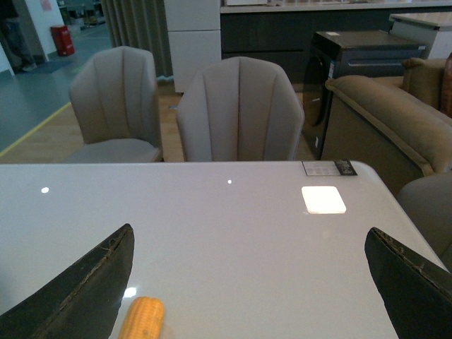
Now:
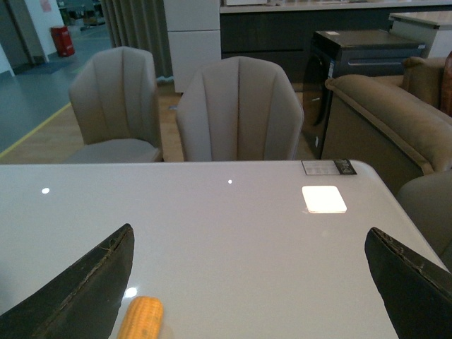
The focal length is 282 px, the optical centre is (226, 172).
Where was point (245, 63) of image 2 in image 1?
[245, 63]
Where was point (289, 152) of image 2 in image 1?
[289, 153]
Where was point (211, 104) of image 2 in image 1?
[211, 105]
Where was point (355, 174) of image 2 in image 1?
[356, 174]
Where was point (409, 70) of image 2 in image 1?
[409, 71]
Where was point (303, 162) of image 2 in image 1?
[303, 163]
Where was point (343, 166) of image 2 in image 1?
[344, 167]
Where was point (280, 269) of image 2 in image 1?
[280, 270]
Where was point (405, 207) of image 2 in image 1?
[405, 208]
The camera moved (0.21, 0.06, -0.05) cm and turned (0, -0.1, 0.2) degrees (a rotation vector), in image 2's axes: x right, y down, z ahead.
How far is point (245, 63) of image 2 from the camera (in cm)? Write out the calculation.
Match in image 1: (245, 63)
Lens distortion: small
Corrected for the turn = (245, 63) rotated by (0, 0.1, -0.2) degrees = (245, 63)
Shift in x = 245 − 245 = 0 px, too small to triangulate
Depth ≈ 100.8 cm
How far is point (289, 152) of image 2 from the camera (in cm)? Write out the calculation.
Match in image 1: (289, 153)
Lens distortion: small
Corrected for the turn = (289, 153) rotated by (0, 0.1, -0.2) degrees = (289, 153)
Shift in y = 153 − 152 = 1 px, too small to triangulate
Depth ≈ 98.1 cm
